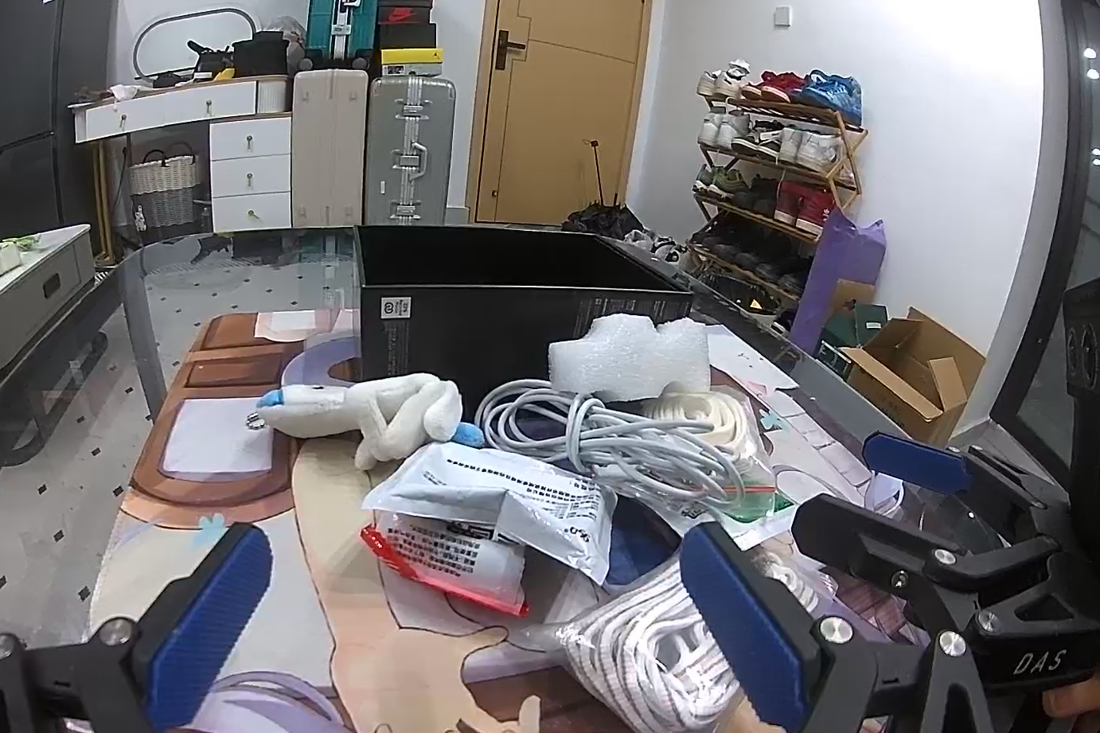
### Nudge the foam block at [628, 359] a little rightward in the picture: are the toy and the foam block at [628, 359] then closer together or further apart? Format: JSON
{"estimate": "further apart"}

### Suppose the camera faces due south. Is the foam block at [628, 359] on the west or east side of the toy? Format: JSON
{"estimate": "west"}

